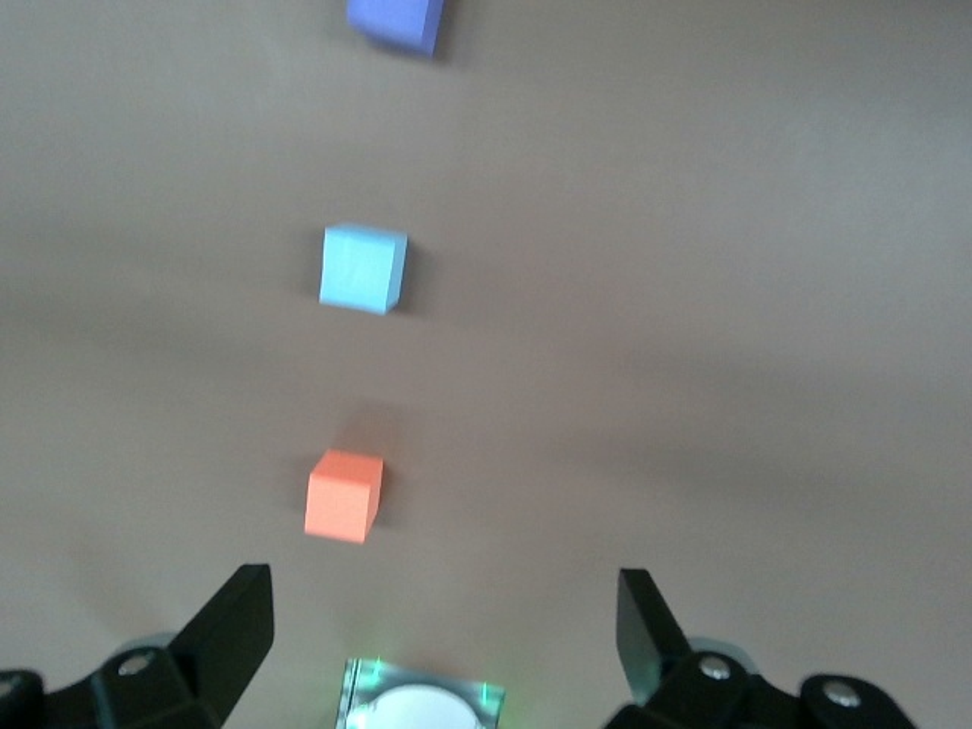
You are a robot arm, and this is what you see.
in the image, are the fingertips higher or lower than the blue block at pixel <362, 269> Lower
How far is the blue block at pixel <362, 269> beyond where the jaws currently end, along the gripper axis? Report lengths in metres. About 0.355 m
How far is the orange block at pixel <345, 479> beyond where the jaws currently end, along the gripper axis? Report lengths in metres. About 0.407 m
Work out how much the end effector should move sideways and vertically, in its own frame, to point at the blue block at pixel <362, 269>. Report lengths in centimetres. Left: 9.5 cm, then up: 10.3 cm
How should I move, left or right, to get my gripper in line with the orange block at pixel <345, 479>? Left
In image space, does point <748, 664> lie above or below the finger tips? Below
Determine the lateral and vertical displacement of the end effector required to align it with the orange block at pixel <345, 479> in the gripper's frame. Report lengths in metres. Left: 0.127 m, then down: 0.098 m
